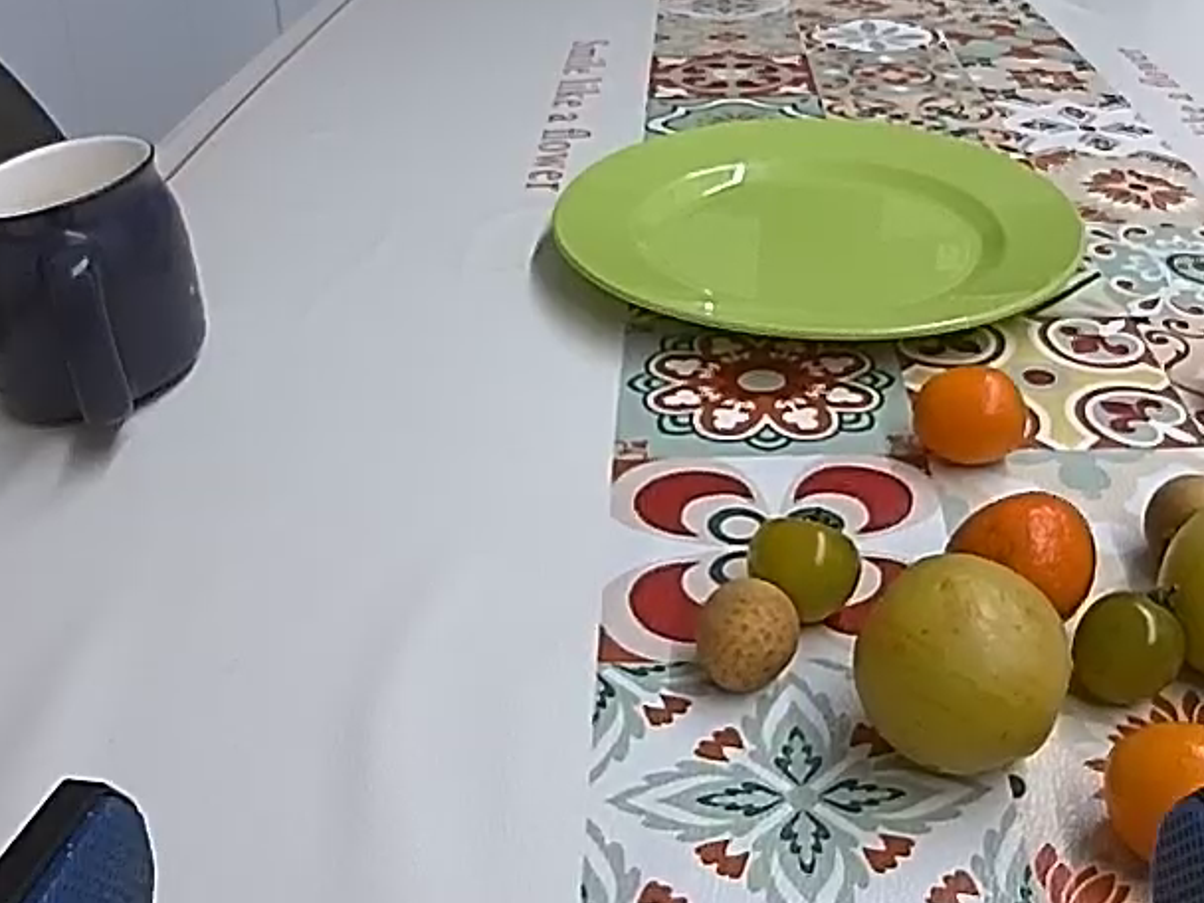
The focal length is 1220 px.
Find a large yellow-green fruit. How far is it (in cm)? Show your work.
Location: (957, 660)
Opposite edges: (926, 767), (995, 561)
Size in pixels = sqrt((995 - 926)^2 + (767 - 561)^2) = 217 px
Actual size ≈ 4.8 cm
Distance from the camera = focal length * actual size / size in pixels = 1220 * 4.8 / 217 = 27.0 cm
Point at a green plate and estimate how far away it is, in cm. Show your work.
Location: (824, 232)
Opposite edges: (553, 229), (1080, 229)
Size in pixels = 1080 - 553 = 527 px
Actual size ≈ 21.6 cm
Distance from the camera = focal length * actual size / size in pixels = 1220 * 21.6 / 527 = 50.0 cm
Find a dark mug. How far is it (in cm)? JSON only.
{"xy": [76, 258], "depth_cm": 36.6}
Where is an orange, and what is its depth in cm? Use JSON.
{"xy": [1034, 535], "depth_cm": 28.9}
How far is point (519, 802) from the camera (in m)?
0.27
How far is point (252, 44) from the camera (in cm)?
194.5
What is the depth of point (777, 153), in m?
0.56
